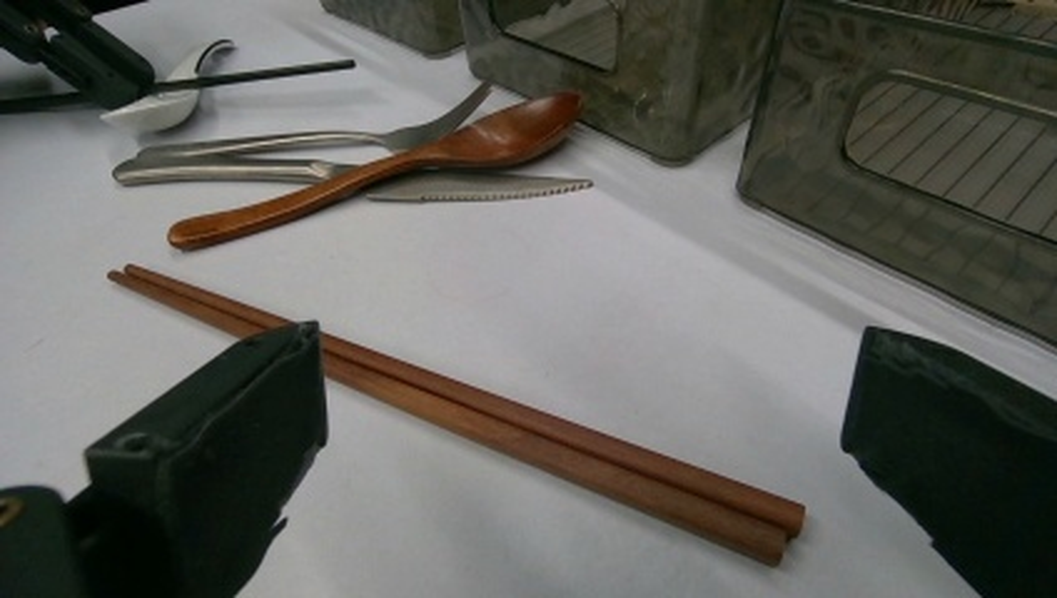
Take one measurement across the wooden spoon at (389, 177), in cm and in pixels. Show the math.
Actual span ≈ 17.6 cm
Edges: (185, 248), (578, 112)
Span in the image = √((578 − 185)² + (248 − 112)²) = 416 px
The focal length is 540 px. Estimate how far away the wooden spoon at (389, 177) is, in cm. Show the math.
Depth = focal length × actual span / span in the image = 540 × 17.6 / 416 = 22.8 cm
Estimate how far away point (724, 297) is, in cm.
17.9
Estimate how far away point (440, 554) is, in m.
0.132
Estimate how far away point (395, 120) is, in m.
0.282
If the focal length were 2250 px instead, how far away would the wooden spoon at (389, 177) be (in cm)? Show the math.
Depth = focal length × actual span / span in the image = 2250 × 17.6 / 416 = 95.2 cm
